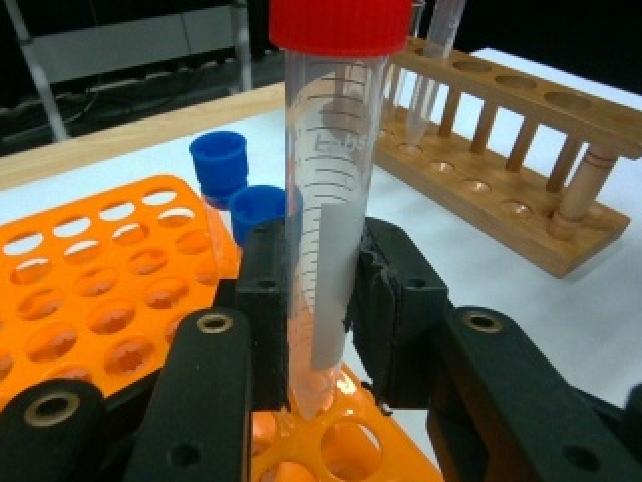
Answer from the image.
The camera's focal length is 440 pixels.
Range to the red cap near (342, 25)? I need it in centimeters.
It's roughly 5.7cm from the lens.

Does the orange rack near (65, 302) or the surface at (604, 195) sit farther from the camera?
The farther one is the surface at (604, 195).

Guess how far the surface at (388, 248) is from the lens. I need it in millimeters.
It's about 83mm away.

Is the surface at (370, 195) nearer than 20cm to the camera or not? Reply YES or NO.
NO

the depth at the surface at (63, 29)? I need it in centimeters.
Estimated at 156.1cm.

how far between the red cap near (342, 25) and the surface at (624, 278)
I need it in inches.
Roughly 10.6in in a straight line.

